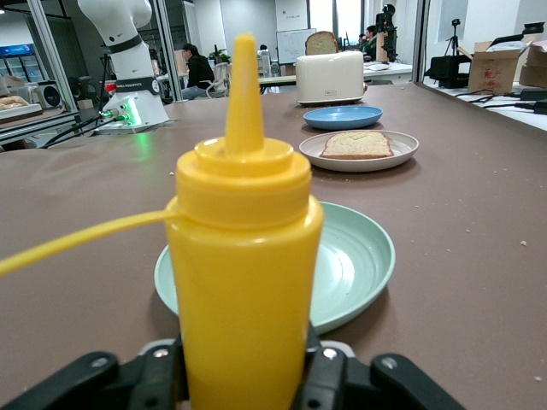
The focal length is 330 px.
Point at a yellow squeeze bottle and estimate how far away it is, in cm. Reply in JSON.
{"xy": [244, 234], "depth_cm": 8.6}
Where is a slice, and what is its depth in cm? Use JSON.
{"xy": [361, 144], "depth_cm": 57.2}
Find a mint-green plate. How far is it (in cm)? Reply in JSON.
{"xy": [355, 258], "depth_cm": 29.1}
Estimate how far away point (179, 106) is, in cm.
148.6
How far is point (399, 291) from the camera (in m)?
0.258
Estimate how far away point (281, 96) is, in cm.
147.1
